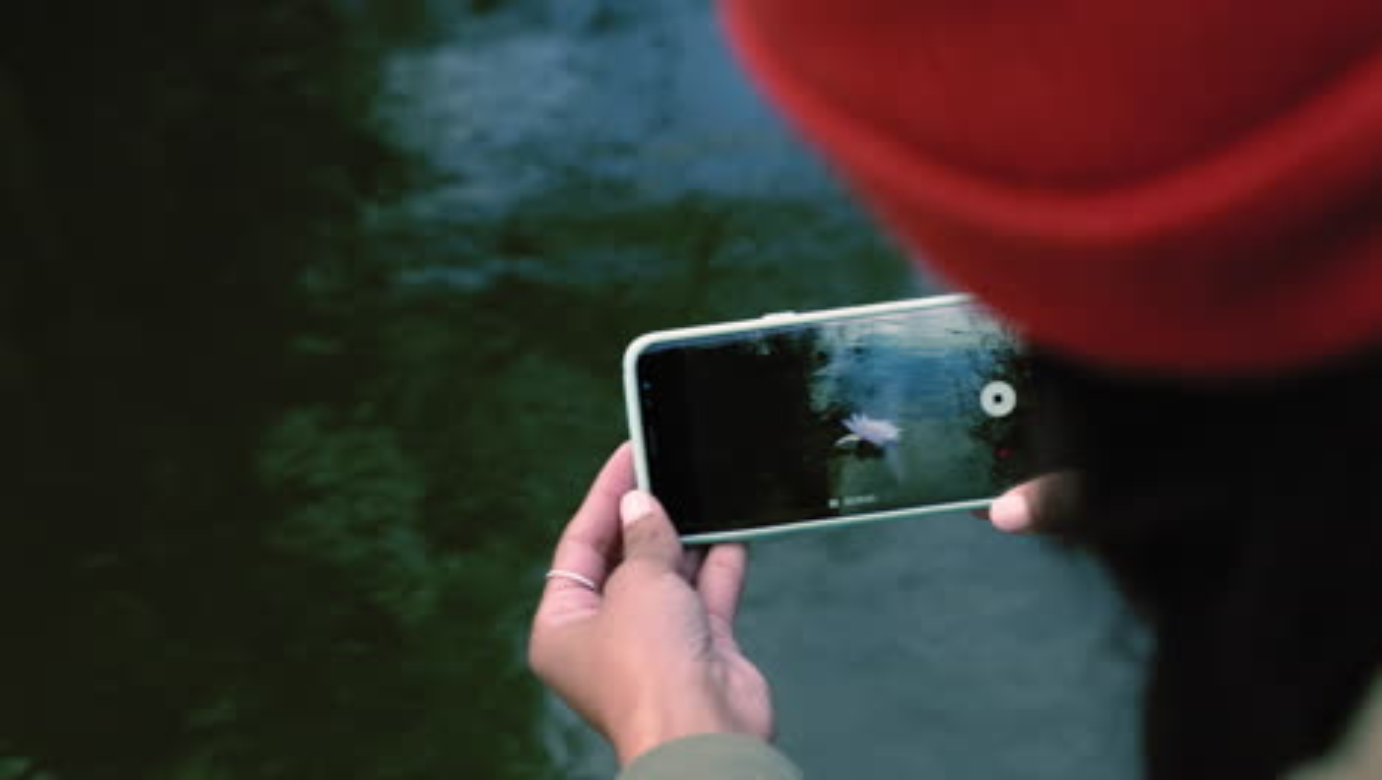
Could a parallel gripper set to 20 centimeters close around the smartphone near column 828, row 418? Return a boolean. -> True
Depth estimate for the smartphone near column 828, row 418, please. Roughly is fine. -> 88 centimeters.
